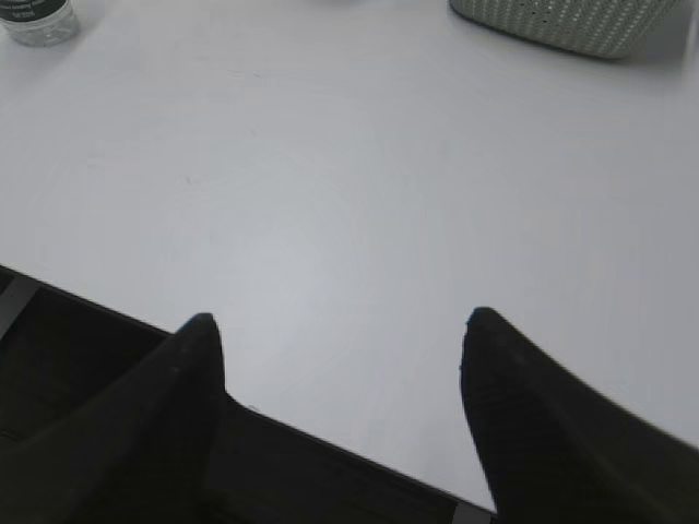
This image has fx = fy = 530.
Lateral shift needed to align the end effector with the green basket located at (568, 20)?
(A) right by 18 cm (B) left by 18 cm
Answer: A
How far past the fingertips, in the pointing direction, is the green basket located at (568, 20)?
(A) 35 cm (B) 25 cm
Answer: A
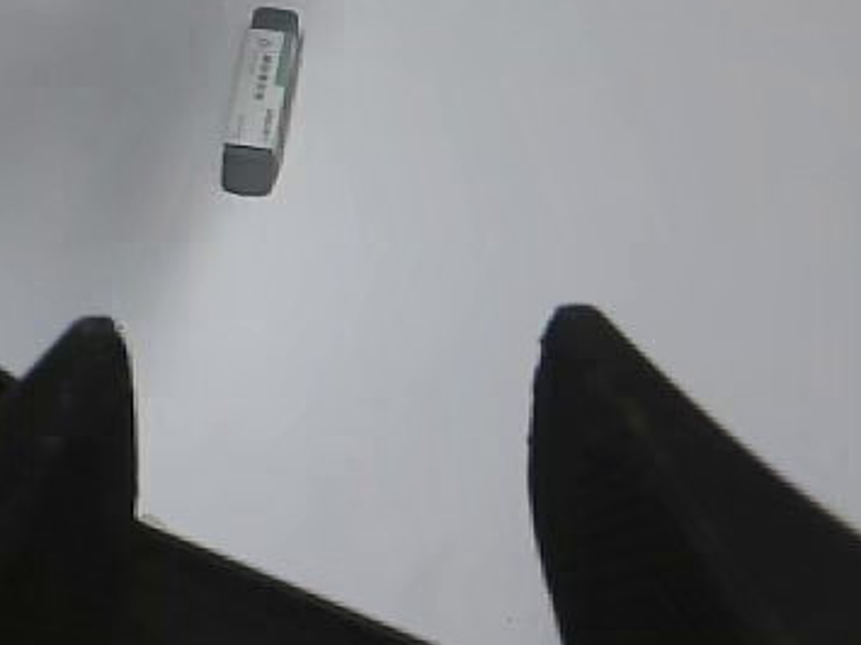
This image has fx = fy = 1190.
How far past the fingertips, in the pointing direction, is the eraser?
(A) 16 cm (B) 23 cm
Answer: B
